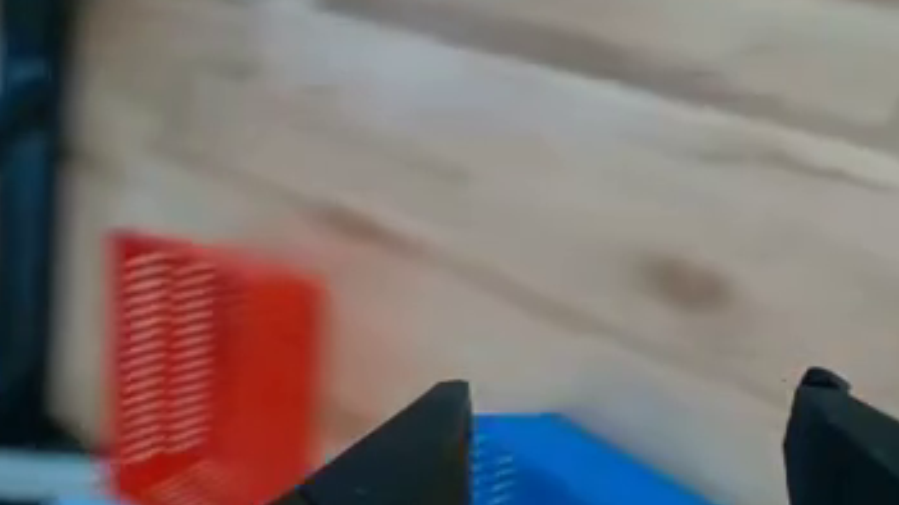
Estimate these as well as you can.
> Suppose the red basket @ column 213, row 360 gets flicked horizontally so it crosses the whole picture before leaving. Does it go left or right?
right
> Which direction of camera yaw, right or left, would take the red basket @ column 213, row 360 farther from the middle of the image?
right
